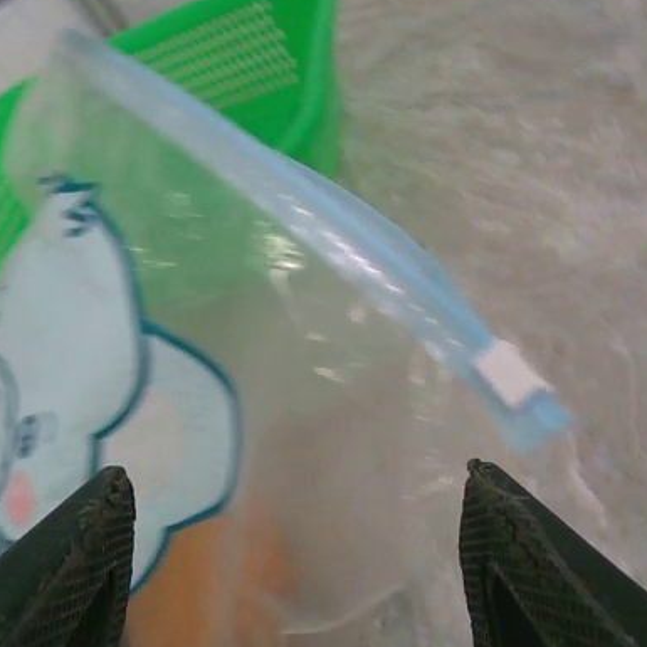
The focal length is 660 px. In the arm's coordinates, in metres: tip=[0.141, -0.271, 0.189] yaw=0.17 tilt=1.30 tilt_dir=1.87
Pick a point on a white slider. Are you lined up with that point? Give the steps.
White slider: pixel (510, 372)
Where the gripper would land if lowered straight down: below the picture
Gap right in the picture ~ 0.031 m
Gap up in the picture ~ 0.042 m
Picture right, in the arm's axes = (cos(yaw), sin(yaw)) = (cos(0.17), sin(0.17)) = (0.986, 0.169)
Picture up, in the arm's axes = (-sin(yaw), cos(yaw)) = (-0.169, 0.986)
Move = gap right * picture right + gap up * picture up = 0.031 * (0.986, 0.169) + 0.042 * (-0.169, 0.986) = (0.023, 0.047) m
Target = tip + move = (0.141, -0.271) + (0.023, 0.047) = (0.164, -0.224) m
Distance to move = sqrt(0.023**2 + 0.047**2) = 0.052 m
Lined up (within 0.02 m)? 0.052 >= 0.02, so no
